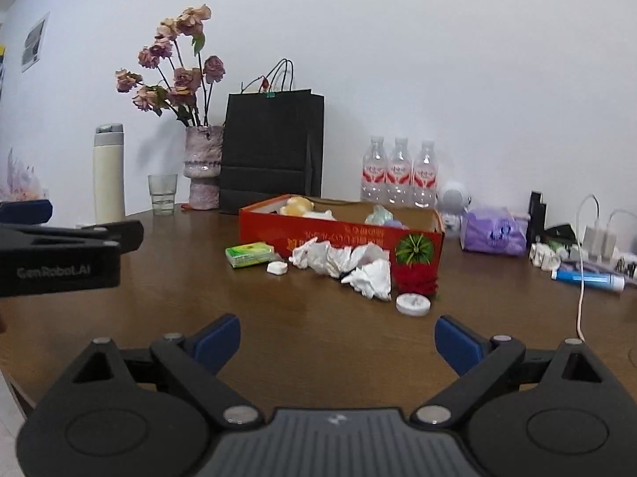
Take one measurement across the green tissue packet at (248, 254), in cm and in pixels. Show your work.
Real size ~ 7.1 cm
Edges: (227, 259), (274, 250)
Size in pixels = sqrt((274 - 227)**2 + (259 - 250)**2) = 48 px
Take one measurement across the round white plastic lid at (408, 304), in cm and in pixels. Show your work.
Real size ~ 4.1 cm
Edges: (395, 303), (430, 306)
Size in pixels = sqrt((430 - 395)**2 + (306 - 303)**2) = 35 px
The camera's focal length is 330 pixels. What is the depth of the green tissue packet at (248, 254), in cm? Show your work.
Distance from the camera = focal length * real size / size in pixels = 330 * 7.1 / 48 = 48.8 cm
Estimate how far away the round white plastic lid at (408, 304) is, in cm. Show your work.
Distance from the camera = focal length * real size / size in pixels = 330 * 4.1 / 35 = 38.7 cm
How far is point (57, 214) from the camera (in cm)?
125.6
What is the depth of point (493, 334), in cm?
32.2
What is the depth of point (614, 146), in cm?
64.6
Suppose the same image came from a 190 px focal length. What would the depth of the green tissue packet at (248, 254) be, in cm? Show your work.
Distance from the camera = focal length * real size / size in pixels = 190 * 7.1 / 48 = 28.1 cm
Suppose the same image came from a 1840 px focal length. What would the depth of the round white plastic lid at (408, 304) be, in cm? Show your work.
Distance from the camera = focal length * real size / size in pixels = 1840 * 4.1 / 35 = 215.5 cm
